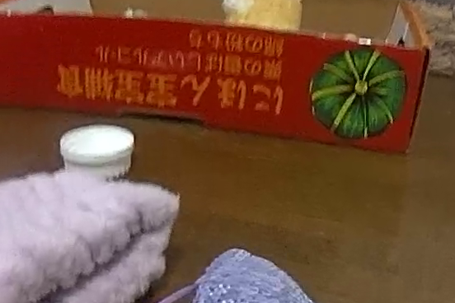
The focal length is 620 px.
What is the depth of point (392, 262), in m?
0.273
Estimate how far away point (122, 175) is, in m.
0.326
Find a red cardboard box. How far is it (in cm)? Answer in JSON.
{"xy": [191, 82], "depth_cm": 37.7}
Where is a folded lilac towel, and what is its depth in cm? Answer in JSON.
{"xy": [43, 272], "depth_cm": 17.9}
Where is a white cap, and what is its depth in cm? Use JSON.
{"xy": [98, 150], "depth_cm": 31.4}
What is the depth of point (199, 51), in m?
0.364
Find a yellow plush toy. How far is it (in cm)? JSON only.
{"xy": [261, 4], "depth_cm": 40.4}
